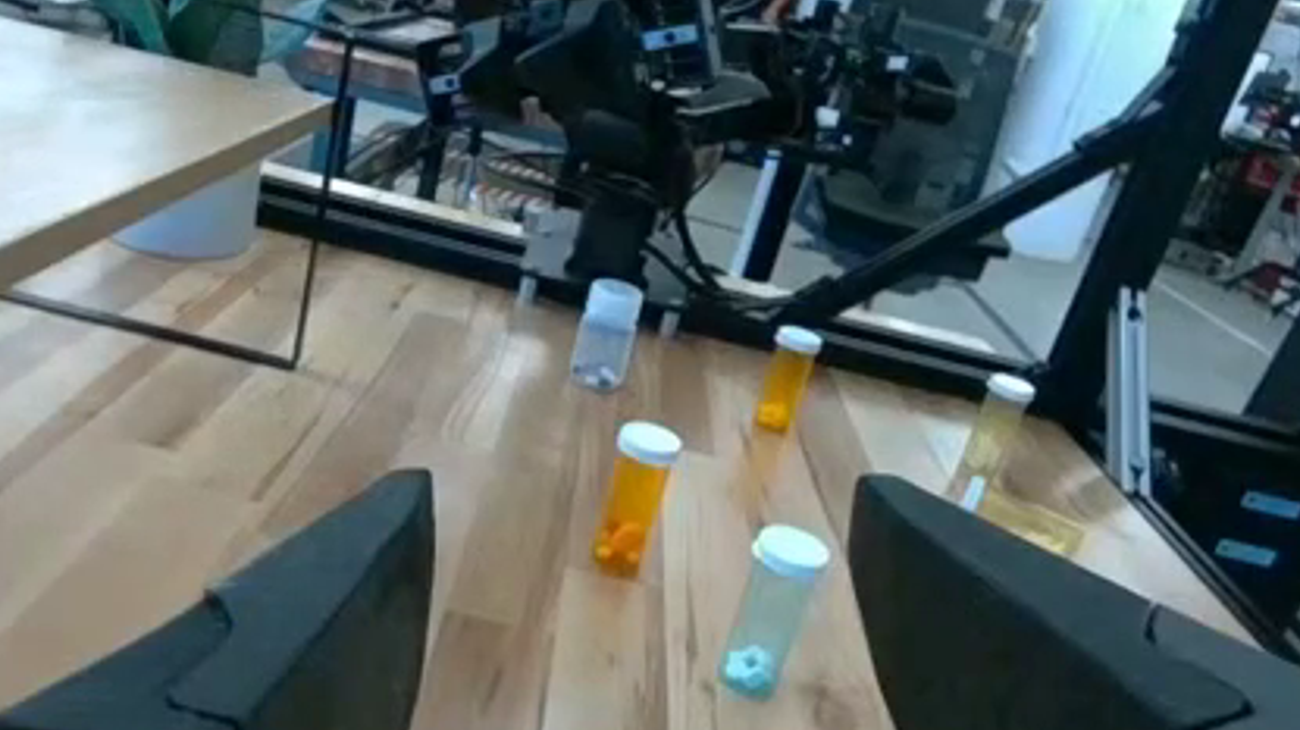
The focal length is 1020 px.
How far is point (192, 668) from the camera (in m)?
0.064
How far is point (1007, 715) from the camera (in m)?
0.076
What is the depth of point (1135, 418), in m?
0.703
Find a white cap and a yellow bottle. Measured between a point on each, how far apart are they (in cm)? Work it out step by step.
White cap: at (790, 552), depth ≈ 36.8 cm
Yellow bottle: at (650, 446), depth ≈ 43.0 cm
Difference in the image plane ≈ 5.7 cm
Depth difference = 43.0 − 36.8 = 6.2 cm
Total distance = √(difference in the image plane² + depth difference²) = √(5.7² + 6.2²) = 8.4 cm
